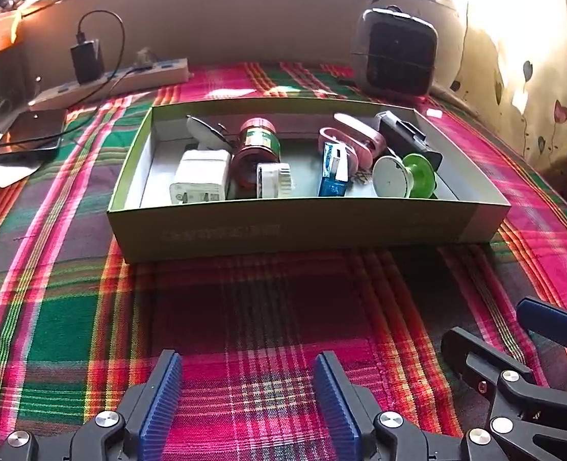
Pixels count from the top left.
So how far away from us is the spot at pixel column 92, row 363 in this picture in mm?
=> Its depth is about 110 mm.
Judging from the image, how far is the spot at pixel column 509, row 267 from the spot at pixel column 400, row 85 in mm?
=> They're about 314 mm apart.
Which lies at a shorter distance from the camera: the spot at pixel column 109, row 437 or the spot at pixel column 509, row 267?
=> The spot at pixel column 109, row 437, it seems.
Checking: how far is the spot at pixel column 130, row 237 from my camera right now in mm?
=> Roughly 138 mm from the viewpoint.
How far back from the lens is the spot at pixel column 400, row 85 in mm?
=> Close to 395 mm.
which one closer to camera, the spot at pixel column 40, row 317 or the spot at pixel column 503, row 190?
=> I'd say the spot at pixel column 40, row 317.
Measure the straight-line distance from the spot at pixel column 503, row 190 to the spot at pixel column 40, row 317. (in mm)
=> My estimate is 388 mm.
